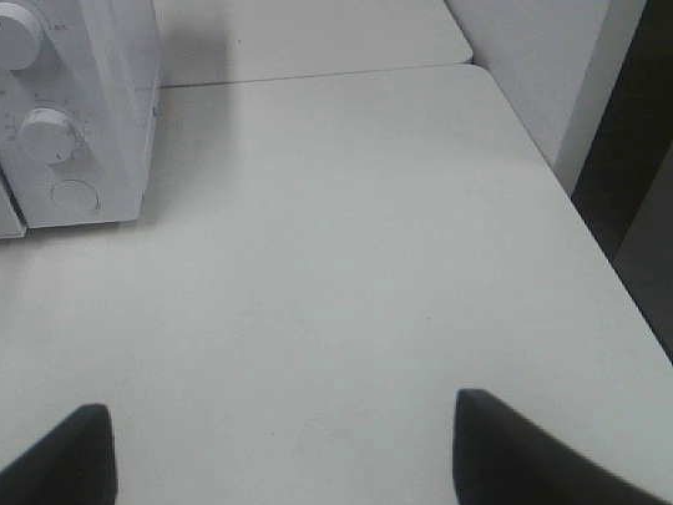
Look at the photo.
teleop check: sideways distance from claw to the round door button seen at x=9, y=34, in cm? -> 15.4 left
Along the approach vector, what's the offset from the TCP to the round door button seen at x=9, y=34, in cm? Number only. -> 31.0
